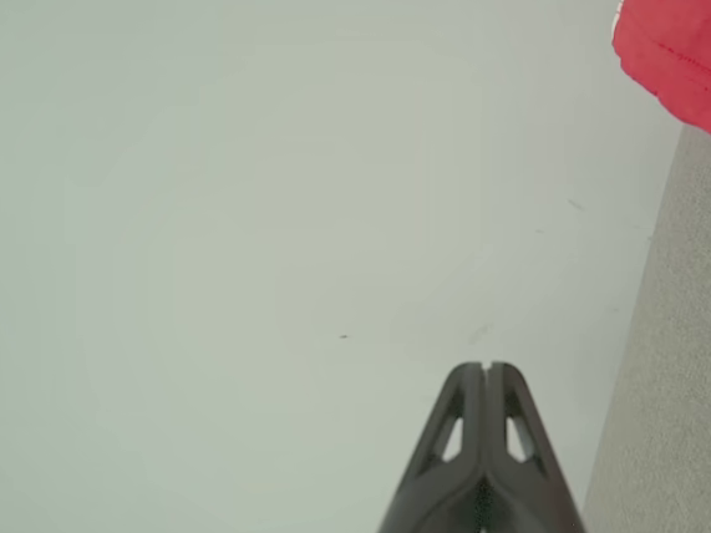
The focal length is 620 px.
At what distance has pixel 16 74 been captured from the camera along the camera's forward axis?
0.57 meters

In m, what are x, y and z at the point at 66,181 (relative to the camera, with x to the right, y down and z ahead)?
(-0.239, -0.071, 0.585)

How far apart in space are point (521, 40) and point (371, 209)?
188 mm

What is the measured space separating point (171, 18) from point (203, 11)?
0.087 feet

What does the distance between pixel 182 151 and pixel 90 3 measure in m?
0.13

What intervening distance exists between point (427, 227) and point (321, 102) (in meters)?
0.13

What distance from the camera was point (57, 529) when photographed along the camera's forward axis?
665 millimetres

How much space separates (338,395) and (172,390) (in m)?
0.15

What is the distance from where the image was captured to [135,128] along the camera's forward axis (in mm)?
566

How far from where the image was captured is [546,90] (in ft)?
1.62

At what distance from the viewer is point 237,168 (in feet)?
1.84

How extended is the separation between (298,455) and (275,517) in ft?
0.24

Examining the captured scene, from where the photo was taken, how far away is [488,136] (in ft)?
1.68

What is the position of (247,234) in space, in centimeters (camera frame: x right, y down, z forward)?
(-9.1, -2.7, 57.3)

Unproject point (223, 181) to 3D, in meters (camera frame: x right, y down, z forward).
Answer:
(-0.109, -0.072, 0.565)

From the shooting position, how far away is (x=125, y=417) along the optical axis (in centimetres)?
62.8

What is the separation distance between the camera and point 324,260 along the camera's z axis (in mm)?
564

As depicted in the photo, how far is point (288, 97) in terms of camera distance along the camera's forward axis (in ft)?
1.77
